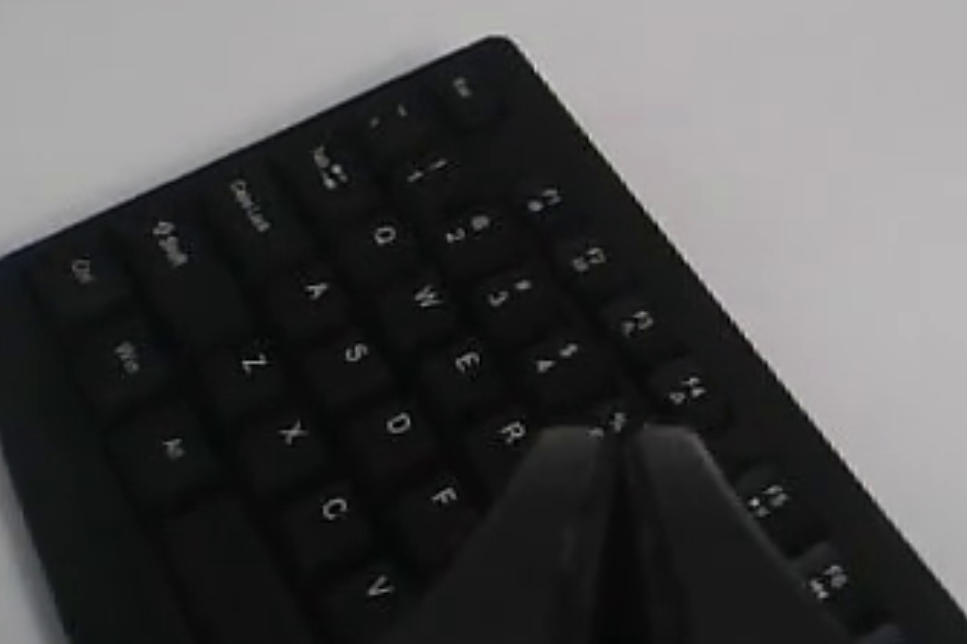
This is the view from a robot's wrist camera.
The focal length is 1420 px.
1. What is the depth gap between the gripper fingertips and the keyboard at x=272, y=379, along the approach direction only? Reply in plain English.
About 16.3 cm along the axis.
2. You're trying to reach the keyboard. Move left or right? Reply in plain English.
Hmm, left.
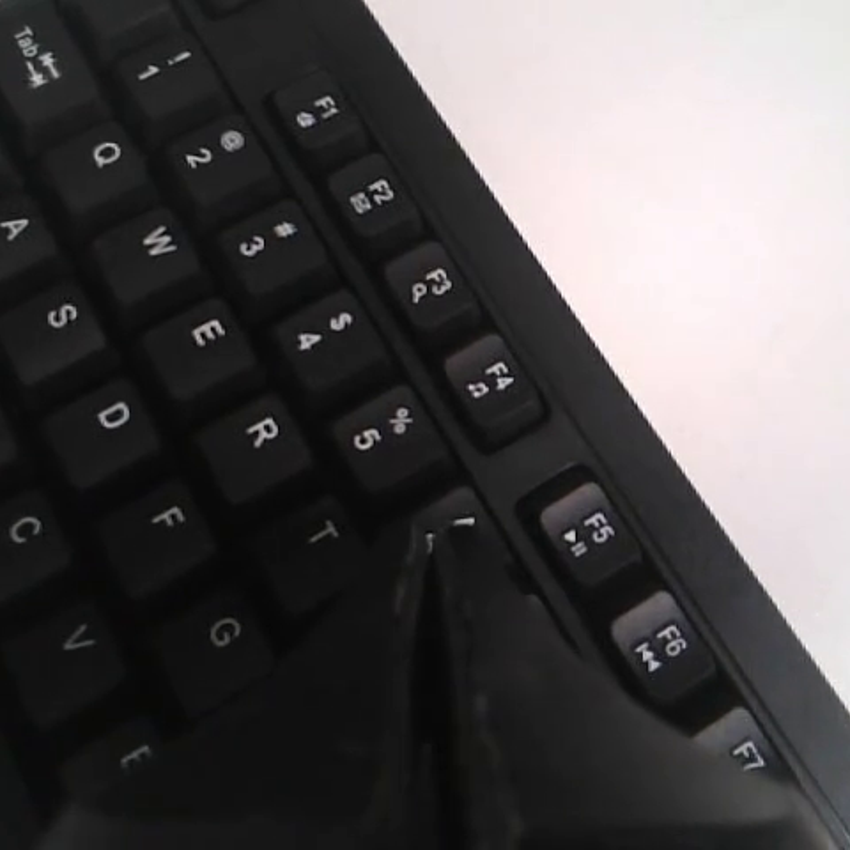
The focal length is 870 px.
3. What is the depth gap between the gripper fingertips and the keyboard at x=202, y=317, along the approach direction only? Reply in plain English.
About 3.7 cm along the axis.
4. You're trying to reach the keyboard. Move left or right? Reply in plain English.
Hmm, left.
